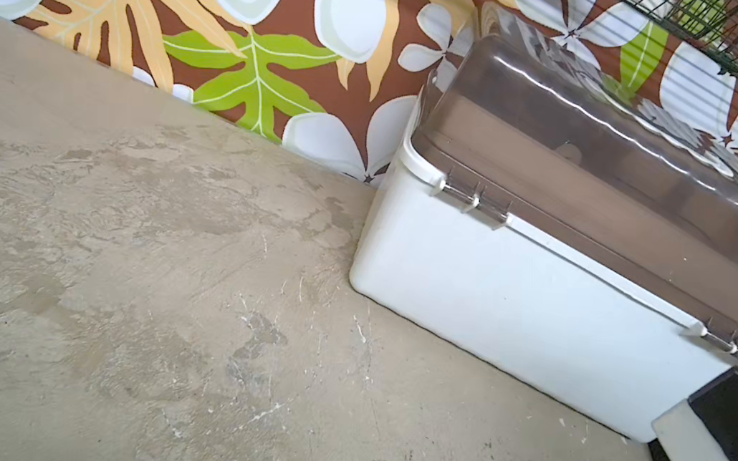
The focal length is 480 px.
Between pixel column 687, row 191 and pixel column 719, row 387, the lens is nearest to pixel column 719, row 387.
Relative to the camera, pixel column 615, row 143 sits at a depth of 12.5 in.
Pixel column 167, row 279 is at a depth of 13.3 in.
